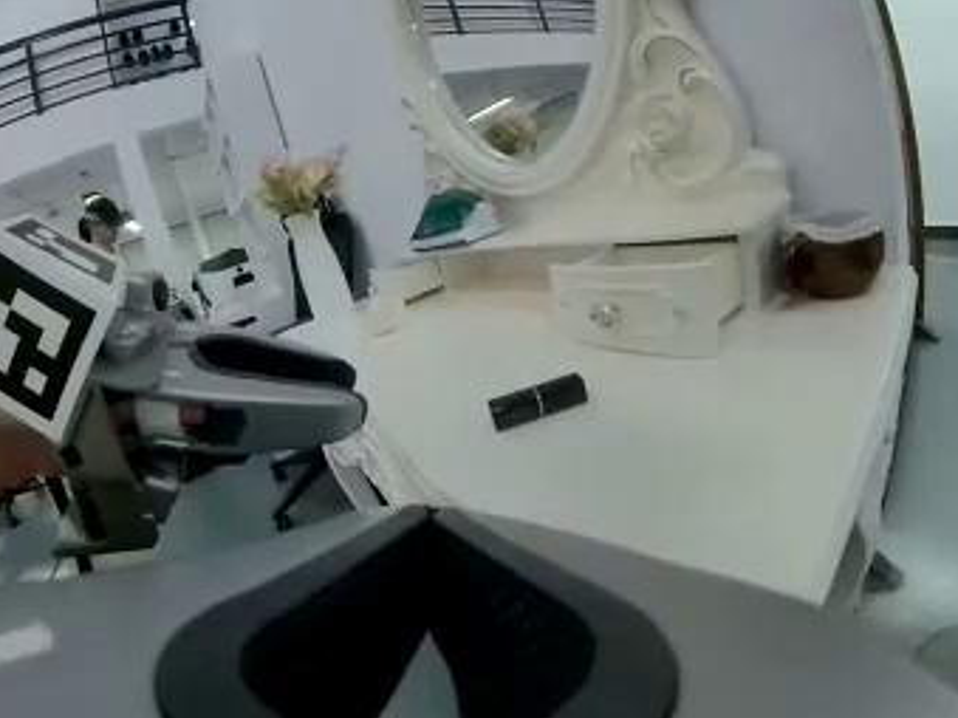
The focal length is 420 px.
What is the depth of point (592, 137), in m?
0.529
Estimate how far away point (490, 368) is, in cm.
43.1
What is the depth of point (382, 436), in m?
0.381
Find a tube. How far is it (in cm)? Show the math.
Pixel: (535, 405)
Opposite edges: (490, 418), (584, 386)
Size in the image = √((584 - 490)² + (418 - 386)²) = 99 px
Real size ≈ 7.4 cm
Depth = focal length · real size / size in the image = 420 · 7.4 / 99 = 31.4 cm
